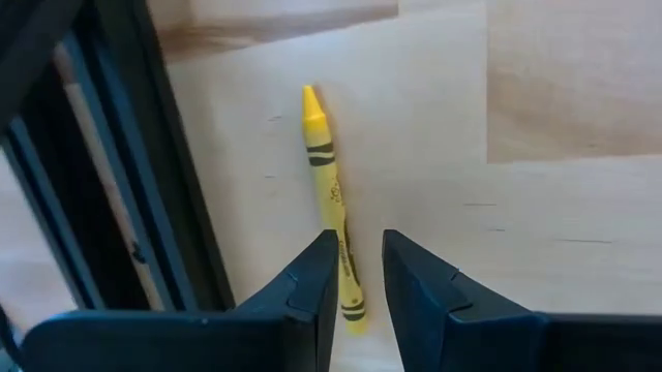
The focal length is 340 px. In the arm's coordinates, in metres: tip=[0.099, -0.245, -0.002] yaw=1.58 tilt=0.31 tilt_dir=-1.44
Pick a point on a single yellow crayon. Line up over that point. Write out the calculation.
Single yellow crayon: pixel (333, 221)
Spot straight below the gripper: (372, 227)
Offset right in the picture ~ -0.013 m
Offset up in the picture ~ 0.003 m
Picture right, in the arm's axes = (cos(yaw), sin(yaw)) = (cos(1.58), sin(1.58)) = (-0.009, 1.000)
Picture up, in the arm's axes = (-sin(yaw), cos(yaw)) = (-1.000, -0.009)
Move = offset right * picture right + offset up * picture up = -0.013 * (-0.009, 1.000) + 0.003 * (-1.000, -0.009) = (-0.003, -0.013) m
Target = tip + move = (0.099, -0.245) + (-0.003, -0.013) = (0.096, -0.258) m
Length of the move = sqrt((-0.003)**2 + (-0.013)**2) = 0.013 m
Lined up to begin with (within 0.02 m)? 0.013 < 0.02, so yes
